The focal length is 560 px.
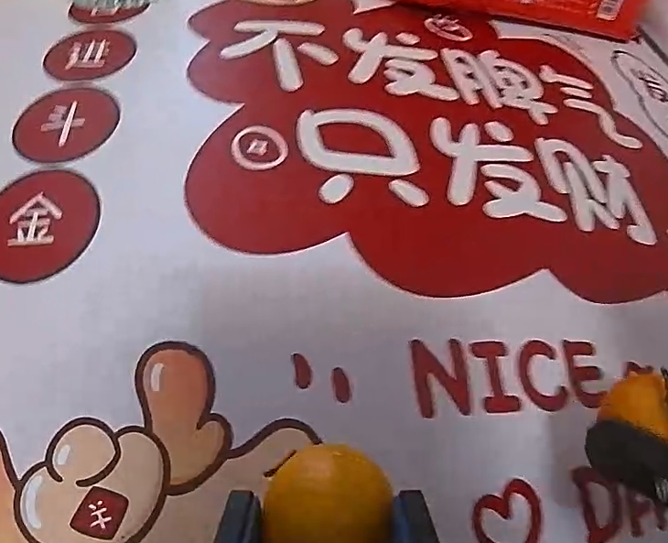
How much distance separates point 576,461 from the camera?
194mm

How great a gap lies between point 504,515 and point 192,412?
113mm

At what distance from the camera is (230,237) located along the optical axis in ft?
0.736

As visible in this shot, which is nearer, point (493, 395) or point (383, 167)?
point (493, 395)

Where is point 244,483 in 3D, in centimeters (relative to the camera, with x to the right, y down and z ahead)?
(-2.8, 6.6, 16.6)

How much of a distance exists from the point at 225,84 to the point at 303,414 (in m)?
0.188

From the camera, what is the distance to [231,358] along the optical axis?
192 mm

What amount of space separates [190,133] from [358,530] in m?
0.207

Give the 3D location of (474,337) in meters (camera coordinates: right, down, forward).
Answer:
(0.056, 0.025, 0.219)

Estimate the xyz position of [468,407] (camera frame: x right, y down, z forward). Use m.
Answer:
(0.050, 0.049, 0.199)

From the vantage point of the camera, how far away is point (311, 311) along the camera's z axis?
210 millimetres

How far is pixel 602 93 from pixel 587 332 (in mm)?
243

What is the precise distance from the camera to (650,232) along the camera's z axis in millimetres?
293

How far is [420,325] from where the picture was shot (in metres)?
0.217

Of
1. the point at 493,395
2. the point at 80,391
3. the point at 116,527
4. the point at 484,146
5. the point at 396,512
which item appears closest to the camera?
the point at 396,512

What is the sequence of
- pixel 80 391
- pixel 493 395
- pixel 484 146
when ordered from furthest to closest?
1. pixel 484 146
2. pixel 493 395
3. pixel 80 391

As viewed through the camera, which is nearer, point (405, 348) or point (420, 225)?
point (405, 348)

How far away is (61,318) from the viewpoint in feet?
0.617

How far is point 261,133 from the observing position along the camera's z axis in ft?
0.878

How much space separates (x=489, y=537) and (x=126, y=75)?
28.0cm

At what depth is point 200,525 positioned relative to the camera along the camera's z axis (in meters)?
0.155

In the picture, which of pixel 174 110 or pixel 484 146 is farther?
pixel 484 146

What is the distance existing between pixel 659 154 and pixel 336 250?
27.7cm
